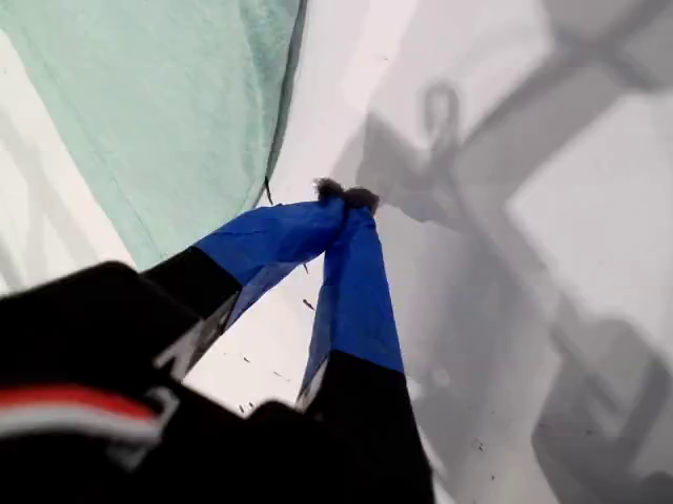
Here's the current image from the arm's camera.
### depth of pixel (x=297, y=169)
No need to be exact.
Depth: 0.22 m.

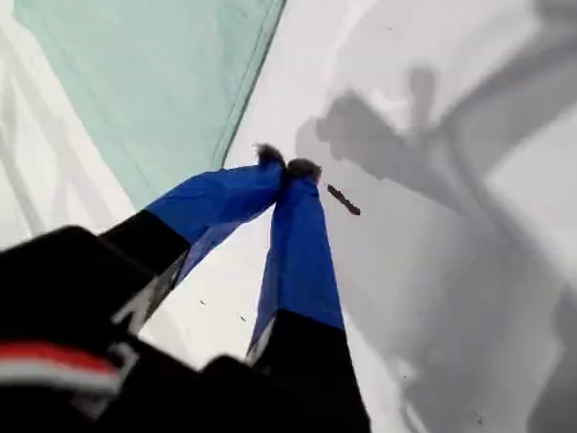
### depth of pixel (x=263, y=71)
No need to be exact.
Depth: 0.20 m.

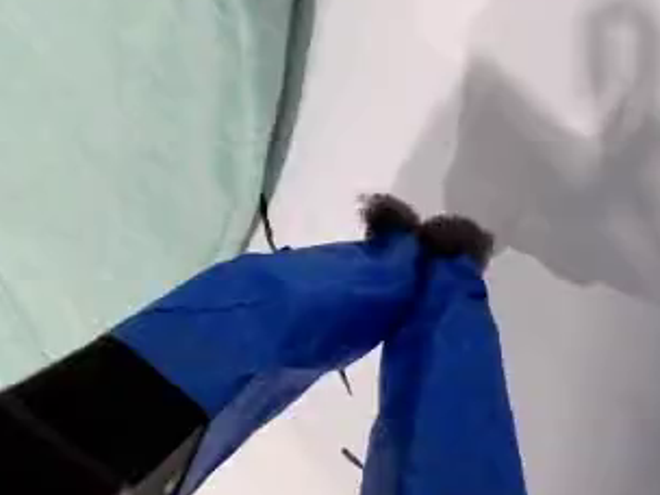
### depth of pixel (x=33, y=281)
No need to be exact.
Depth: 0.34 m.

